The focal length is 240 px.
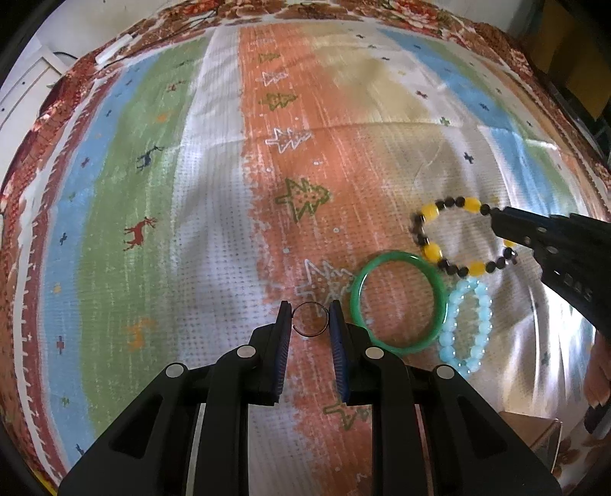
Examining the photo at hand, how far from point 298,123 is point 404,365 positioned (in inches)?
8.59

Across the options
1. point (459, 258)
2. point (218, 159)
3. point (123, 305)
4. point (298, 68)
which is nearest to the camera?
point (123, 305)

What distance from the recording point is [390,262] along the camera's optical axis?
0.162m

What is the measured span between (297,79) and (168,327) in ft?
0.974

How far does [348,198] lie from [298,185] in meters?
0.040

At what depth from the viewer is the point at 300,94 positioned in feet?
0.730

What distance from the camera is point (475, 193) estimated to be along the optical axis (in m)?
0.185

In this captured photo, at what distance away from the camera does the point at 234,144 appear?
0.192 metres

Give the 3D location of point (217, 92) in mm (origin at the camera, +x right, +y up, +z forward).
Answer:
(-113, 196, 224)

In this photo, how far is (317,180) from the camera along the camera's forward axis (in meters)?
0.181

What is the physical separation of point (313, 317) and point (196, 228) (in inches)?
4.15

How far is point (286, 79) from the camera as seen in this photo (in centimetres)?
23.4

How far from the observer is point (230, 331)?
137 mm

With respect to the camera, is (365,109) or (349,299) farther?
(365,109)

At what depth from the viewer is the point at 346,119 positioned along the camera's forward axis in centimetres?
20.8

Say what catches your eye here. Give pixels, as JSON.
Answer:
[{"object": "thin wire ring", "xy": [310, 319]}, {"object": "green bangle", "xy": [399, 302]}, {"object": "pale blue bead bracelet", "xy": [464, 324]}]

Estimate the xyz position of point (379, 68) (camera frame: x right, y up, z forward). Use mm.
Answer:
(103, 271, 256)

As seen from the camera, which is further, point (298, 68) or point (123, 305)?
point (298, 68)
